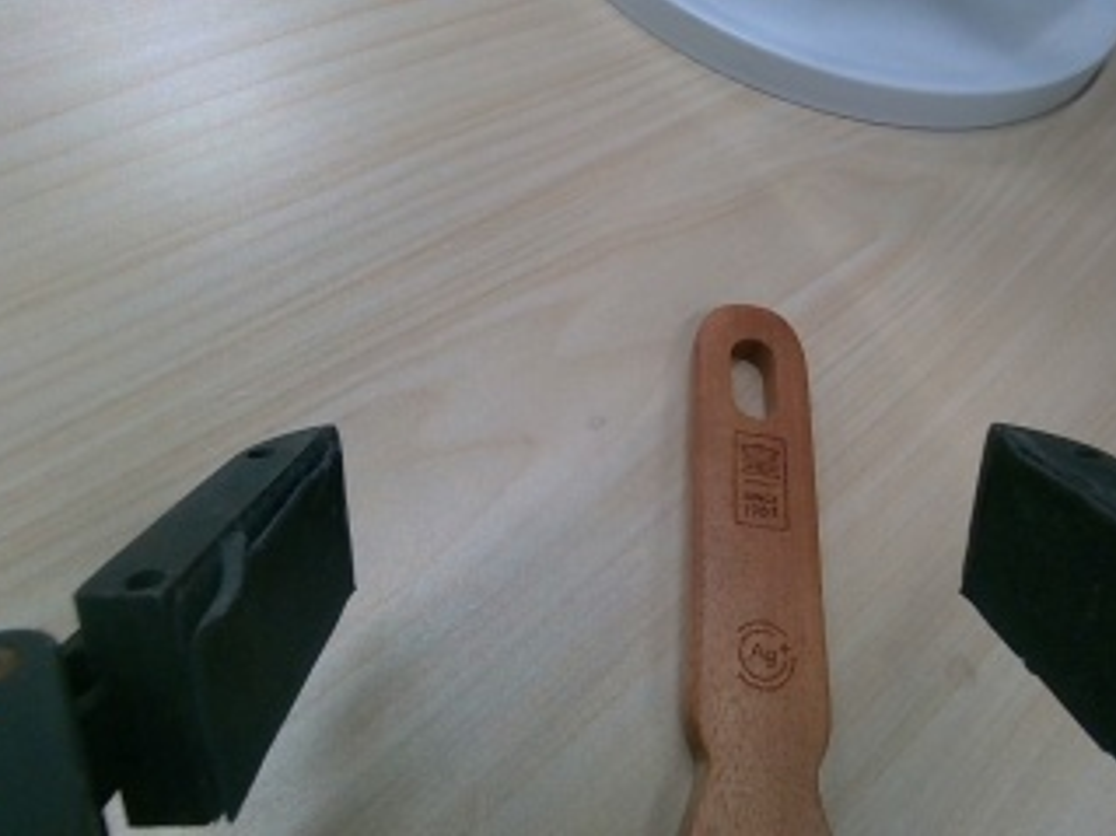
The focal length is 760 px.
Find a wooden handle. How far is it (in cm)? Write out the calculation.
Location: (757, 641)
Endpoints: (694, 571), (820, 571)
Size in the image = 820 - 694 = 126 px
True size: about 2.4 cm
Depth = focal length * true size / size in the image = 760 * 2.4 / 126 = 14.5 cm
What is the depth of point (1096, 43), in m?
0.24
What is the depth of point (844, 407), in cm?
17.1
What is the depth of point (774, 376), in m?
0.16
